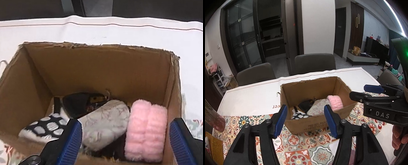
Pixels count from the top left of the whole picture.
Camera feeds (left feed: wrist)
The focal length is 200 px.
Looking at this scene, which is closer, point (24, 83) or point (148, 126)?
point (148, 126)

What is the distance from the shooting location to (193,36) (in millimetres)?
451

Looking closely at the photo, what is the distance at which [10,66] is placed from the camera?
0.878 feet

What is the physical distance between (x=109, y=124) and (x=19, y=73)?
0.161 m

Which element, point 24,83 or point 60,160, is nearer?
point 60,160

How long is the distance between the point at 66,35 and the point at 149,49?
340 millimetres

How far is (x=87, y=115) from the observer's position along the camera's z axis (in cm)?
32.2

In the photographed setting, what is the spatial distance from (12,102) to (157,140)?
0.715 feet

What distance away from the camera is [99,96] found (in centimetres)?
34.4

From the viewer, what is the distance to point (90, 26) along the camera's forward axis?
0.532 meters

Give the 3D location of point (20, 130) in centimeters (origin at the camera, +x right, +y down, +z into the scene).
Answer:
(-13.5, 7.9, 29.7)

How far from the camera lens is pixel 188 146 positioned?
0.085 m

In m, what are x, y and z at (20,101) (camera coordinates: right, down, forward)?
(-0.132, 0.032, 0.296)

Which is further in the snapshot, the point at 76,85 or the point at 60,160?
the point at 76,85

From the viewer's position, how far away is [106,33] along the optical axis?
0.506 m

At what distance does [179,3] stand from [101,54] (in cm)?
38.6

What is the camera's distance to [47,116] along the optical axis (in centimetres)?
33.6
